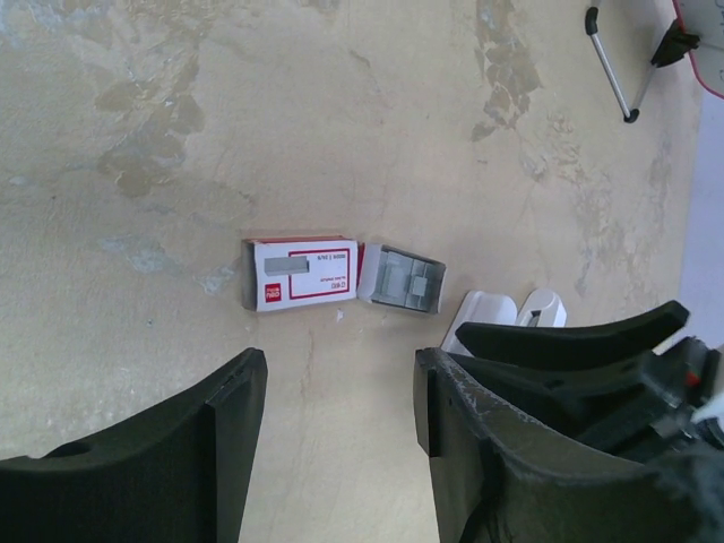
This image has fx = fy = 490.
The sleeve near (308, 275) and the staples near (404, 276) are 86 mm apart.
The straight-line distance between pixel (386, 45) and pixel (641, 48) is 429 mm.
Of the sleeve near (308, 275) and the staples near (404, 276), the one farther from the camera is the staples.
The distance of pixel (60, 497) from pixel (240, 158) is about 229 mm.
